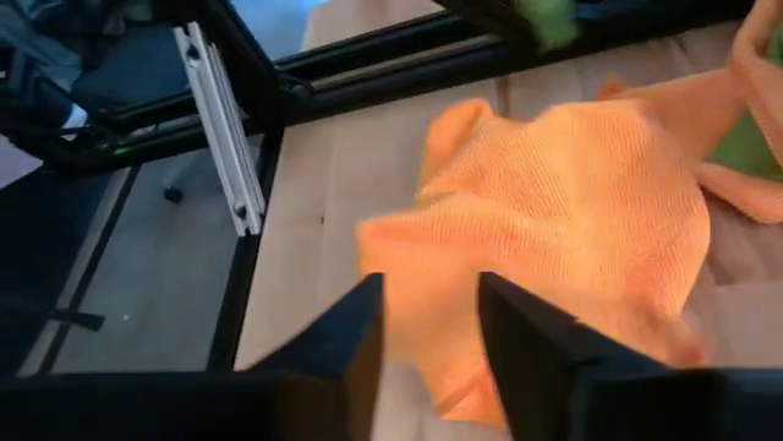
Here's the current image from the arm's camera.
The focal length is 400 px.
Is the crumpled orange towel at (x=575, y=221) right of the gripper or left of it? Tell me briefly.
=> Right.
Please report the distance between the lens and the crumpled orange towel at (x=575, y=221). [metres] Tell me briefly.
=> It's roughly 0.189 meters from the lens.
